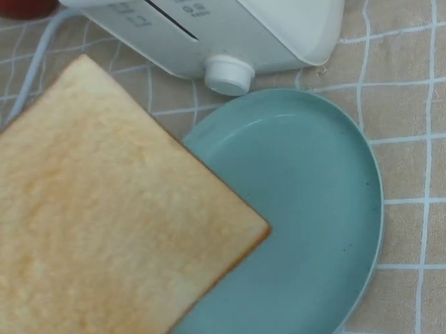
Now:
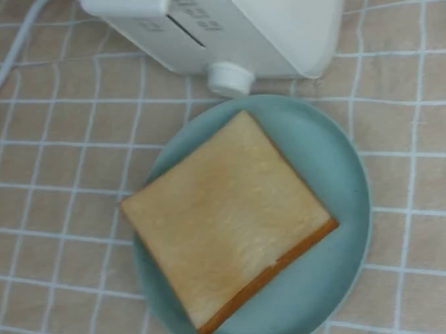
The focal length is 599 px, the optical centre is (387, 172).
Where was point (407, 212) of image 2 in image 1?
[425, 202]
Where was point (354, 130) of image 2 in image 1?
[362, 118]
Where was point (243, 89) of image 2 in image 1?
[242, 84]
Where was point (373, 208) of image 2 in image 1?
[385, 201]
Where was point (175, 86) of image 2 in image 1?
[182, 95]
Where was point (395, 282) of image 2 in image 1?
[414, 281]
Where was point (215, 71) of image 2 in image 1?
[211, 66]
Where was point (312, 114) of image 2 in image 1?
[315, 104]
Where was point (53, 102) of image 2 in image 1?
hidden
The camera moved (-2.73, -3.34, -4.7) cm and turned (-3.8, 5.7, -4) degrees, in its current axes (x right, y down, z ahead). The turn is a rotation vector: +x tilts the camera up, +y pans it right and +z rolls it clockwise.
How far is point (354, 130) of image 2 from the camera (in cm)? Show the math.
In image 1: (362, 118)
Lens distortion: small
Corrected for the turn = (362, 118) rotated by (3.8, -5.7, 4) degrees = (307, 73)
Shift in y = 73 − 130 = -57 px
Pixels from centre = 73 − 172 = -99 px
Depth = (focal length × move down − pixels from centre × move ahead) / shift = (599 × (-3.34) − (-99) × (-4.7)) / (-57) = (-2000.66 − 465.3) / (-57) = -2465.96 / (-57) = 43.3 cm
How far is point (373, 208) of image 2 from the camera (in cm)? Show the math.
In image 1: (385, 201)
Lens distortion: small
Corrected for the turn = (385, 201) rotated by (3.8, -5.7, 4) degrees = (325, 159)
Shift in y = 159 − 208 = -49 px
Pixels from centre = 159 − 172 = -13 px
Depth = (focal length × move down − pixels from centre × move ahead) / shift = (599 × (-3.34) − (-13) × (-4.7)) / (-49) = (-2000.66 − 61.1) / (-49) = -2061.76 / (-49) = 42.1 cm
